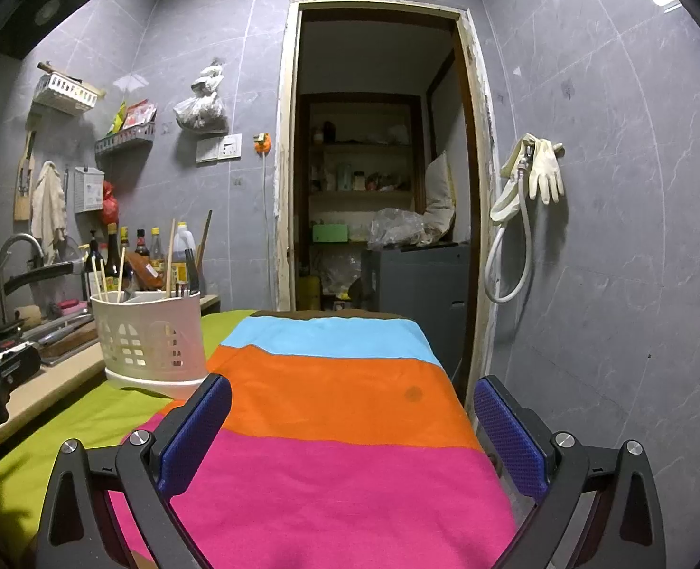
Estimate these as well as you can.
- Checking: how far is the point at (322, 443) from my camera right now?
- About 240 millimeters
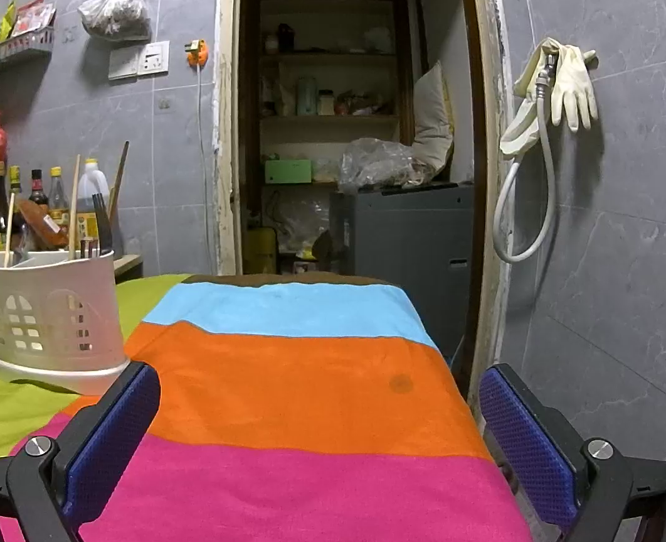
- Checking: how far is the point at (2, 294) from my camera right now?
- About 259 millimeters
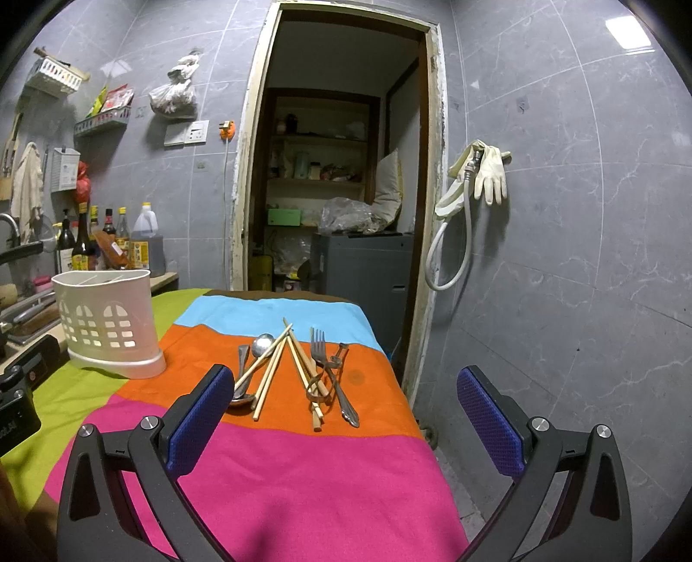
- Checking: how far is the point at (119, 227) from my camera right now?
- About 705 millimeters
